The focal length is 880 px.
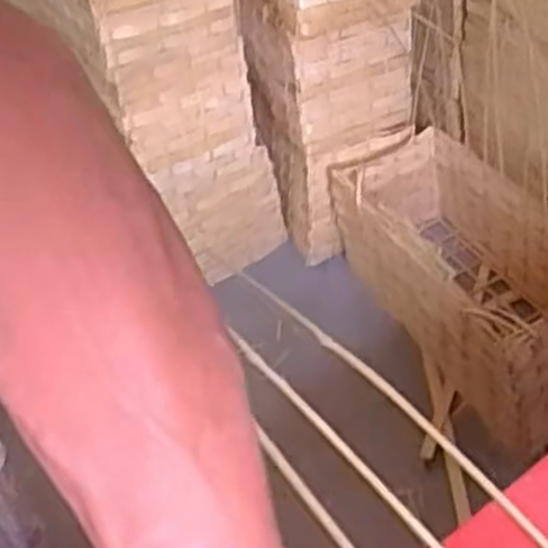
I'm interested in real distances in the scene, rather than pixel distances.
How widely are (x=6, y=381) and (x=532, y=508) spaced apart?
338 mm

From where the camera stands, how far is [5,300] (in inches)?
10.31

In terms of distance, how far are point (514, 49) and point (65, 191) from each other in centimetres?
91.2

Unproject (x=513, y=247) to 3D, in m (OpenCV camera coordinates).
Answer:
(0.340, -0.037, 1.216)

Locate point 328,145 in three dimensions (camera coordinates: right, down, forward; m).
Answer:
(0.078, -0.183, 1.233)

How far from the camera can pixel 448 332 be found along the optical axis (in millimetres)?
1066

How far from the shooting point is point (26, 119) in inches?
10.02

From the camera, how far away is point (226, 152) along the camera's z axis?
1.211 m

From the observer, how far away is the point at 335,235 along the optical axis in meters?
1.334

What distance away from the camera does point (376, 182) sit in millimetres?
1280

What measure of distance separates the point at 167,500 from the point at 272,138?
1.100m

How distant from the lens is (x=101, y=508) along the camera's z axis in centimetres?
28.5

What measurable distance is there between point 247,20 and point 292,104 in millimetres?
185

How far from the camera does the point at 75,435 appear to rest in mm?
278

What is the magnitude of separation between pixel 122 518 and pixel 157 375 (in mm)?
45

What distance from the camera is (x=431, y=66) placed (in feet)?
4.217

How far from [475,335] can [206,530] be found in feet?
2.485

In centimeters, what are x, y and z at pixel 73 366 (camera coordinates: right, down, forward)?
(-5.7, 2.6, 26.9)
